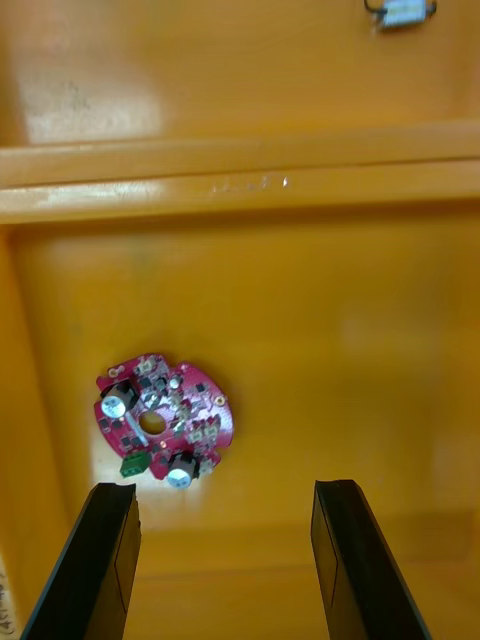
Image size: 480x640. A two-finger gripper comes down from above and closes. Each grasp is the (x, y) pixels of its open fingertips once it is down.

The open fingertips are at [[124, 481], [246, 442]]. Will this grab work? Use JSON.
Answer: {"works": true}

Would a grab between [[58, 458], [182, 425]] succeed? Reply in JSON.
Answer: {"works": false, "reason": "finger_hits_object"}

